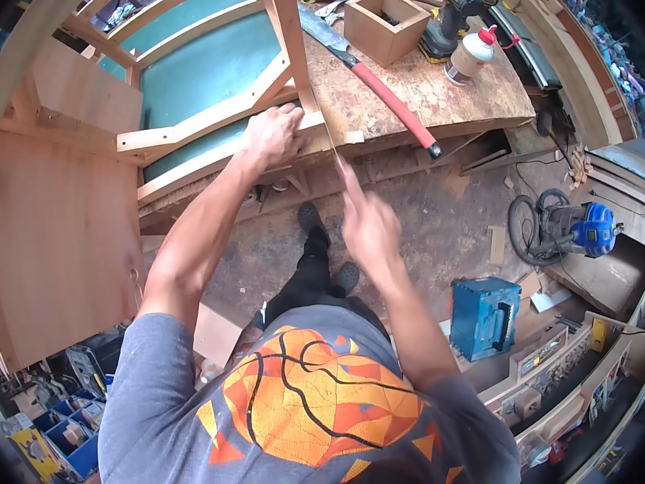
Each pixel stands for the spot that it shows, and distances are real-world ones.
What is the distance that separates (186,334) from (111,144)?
0.377 meters

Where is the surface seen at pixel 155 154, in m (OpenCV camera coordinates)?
(-0.341, -0.178, 0.403)

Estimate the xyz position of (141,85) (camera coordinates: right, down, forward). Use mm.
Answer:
(-486, -421, 431)

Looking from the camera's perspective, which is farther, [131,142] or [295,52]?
[131,142]

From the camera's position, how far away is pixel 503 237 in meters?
1.296

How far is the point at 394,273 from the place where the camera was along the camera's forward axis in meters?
0.345

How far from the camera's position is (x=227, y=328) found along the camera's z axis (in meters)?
1.111

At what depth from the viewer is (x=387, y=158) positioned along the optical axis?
1.035m

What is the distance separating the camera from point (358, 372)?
271mm

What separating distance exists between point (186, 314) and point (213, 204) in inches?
5.71

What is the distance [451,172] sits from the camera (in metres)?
1.254

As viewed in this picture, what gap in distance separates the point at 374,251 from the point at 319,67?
1.411 feet

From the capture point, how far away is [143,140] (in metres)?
0.350

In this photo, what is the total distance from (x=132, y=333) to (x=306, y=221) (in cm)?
113.8

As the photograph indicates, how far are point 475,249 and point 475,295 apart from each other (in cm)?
35.6

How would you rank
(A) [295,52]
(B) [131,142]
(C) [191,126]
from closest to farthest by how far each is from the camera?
(A) [295,52] < (B) [131,142] < (C) [191,126]

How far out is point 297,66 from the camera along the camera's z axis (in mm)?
308

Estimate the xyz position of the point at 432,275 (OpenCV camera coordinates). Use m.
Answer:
(0.628, 0.191, 1.311)

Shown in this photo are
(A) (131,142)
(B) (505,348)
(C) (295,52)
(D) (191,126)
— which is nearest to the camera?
(C) (295,52)

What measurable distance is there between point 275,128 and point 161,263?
260 millimetres

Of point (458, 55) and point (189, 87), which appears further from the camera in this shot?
point (189, 87)

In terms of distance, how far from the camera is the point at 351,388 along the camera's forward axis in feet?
0.764
